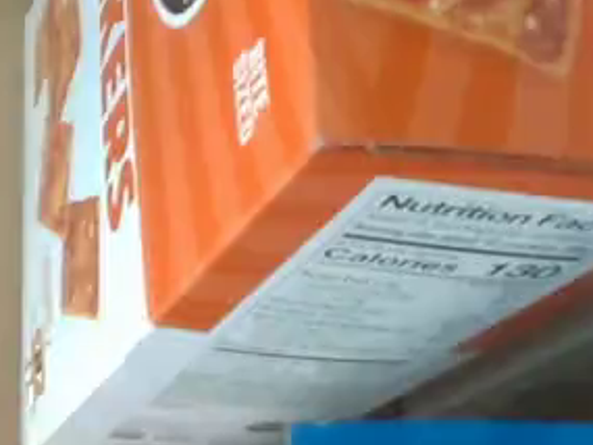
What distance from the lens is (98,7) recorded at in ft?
0.908

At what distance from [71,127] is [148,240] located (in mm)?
75

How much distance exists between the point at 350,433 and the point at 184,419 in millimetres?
156

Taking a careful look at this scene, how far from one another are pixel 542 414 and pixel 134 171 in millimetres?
183

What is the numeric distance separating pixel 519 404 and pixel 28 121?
0.539ft

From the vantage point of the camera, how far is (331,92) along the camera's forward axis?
163 mm

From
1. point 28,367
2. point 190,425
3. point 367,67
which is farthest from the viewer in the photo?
point 28,367

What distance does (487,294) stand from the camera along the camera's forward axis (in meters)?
0.215

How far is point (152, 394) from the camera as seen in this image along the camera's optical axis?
271 mm

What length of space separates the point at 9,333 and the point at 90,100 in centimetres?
10.1

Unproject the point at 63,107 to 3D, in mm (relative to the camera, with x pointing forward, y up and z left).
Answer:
(308, 28, 57)

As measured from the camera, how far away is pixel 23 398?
34.0 cm

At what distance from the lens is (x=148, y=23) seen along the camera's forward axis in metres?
0.235

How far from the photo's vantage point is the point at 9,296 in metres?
0.355

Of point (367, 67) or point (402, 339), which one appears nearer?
point (367, 67)

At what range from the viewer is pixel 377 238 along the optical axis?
188mm

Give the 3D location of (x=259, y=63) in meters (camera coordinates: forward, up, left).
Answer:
(0.181, 0.023, 0.005)

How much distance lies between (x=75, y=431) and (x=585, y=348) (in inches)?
4.97

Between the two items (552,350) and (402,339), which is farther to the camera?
(552,350)

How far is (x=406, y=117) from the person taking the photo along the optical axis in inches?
6.45

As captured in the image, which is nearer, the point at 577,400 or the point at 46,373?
the point at 46,373

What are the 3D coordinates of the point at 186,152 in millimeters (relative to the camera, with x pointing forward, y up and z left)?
(210, 12, 18)

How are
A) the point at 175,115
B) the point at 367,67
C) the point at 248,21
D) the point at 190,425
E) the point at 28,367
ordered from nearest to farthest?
1. the point at 367,67
2. the point at 248,21
3. the point at 175,115
4. the point at 190,425
5. the point at 28,367
